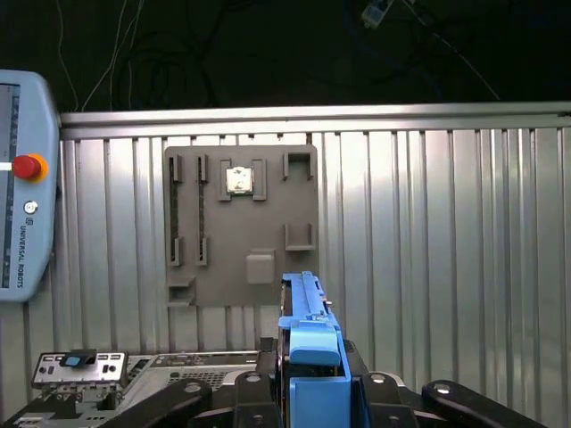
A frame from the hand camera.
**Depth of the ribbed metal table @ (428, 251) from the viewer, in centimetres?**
about 49.2 centimetres

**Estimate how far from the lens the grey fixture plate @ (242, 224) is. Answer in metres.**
about 0.474 metres

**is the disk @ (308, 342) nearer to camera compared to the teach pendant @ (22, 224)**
yes

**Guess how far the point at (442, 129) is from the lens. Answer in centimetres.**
about 49.0 centimetres

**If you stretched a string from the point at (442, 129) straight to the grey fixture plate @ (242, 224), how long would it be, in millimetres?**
about 308 millimetres

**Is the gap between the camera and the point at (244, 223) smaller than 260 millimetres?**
no

